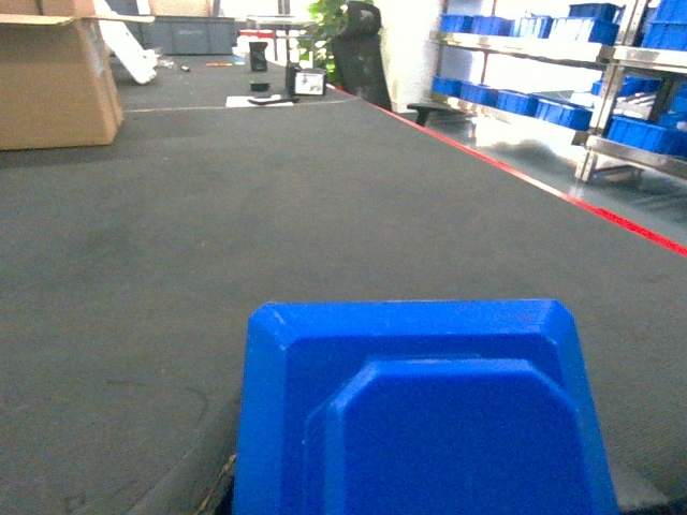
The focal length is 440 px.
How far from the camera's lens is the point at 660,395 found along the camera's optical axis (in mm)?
380

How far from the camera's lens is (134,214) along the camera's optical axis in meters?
0.669

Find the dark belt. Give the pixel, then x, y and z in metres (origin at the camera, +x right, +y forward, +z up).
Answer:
[323, 193], at (-0.053, 0.766, 0.133)

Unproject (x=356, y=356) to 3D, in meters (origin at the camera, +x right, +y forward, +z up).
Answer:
(0.000, 0.063, -0.013)

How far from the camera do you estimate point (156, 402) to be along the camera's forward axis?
35.3 cm

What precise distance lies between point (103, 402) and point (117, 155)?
72.2 cm

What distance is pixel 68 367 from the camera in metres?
0.383

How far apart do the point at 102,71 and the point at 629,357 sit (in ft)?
3.725

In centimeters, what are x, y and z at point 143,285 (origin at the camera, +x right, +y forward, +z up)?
(-24.3, 49.9, -2.0)

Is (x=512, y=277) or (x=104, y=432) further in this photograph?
(x=512, y=277)

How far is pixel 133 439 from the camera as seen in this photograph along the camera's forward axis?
323mm

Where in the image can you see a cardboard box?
[54, 81]

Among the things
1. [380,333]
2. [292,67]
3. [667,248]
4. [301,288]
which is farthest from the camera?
[292,67]

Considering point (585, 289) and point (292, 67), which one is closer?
point (585, 289)

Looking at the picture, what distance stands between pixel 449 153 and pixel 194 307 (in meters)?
0.723

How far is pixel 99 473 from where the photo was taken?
29.7 cm

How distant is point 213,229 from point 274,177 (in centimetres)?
23.5

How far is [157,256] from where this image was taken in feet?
1.830

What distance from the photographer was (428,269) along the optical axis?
0.550 meters
